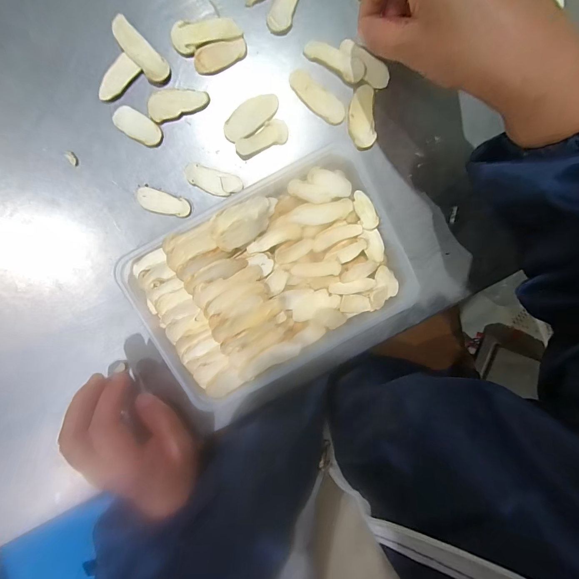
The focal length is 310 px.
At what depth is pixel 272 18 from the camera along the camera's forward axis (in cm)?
26.8

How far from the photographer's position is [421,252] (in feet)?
0.983

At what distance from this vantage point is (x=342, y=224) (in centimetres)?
28.3

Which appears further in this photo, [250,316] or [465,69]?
[250,316]

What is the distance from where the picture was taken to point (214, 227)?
262 mm

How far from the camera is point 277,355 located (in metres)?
0.285

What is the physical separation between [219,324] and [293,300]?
6.9 cm

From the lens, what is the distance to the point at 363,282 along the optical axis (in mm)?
289

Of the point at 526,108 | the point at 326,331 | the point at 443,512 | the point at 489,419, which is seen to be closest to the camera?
the point at 443,512

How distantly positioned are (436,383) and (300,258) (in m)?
0.154

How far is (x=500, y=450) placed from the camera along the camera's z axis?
0.183 metres

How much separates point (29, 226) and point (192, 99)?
18.2cm

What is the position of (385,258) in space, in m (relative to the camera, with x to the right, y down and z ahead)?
(0.088, -0.028, 0.289)

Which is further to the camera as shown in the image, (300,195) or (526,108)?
(300,195)

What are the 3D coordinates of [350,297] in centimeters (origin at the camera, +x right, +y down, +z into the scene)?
(5.7, 0.8, 29.0)

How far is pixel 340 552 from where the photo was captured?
16.8cm

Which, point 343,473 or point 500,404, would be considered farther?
point 500,404

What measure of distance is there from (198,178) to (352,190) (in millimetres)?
137

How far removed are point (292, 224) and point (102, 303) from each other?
0.626ft

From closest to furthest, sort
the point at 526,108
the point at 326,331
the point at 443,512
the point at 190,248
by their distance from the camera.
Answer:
the point at 443,512 → the point at 526,108 → the point at 190,248 → the point at 326,331

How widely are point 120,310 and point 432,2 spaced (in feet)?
1.066

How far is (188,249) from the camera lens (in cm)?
26.1

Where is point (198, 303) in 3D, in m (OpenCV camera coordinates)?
(-0.077, 0.012, 0.265)
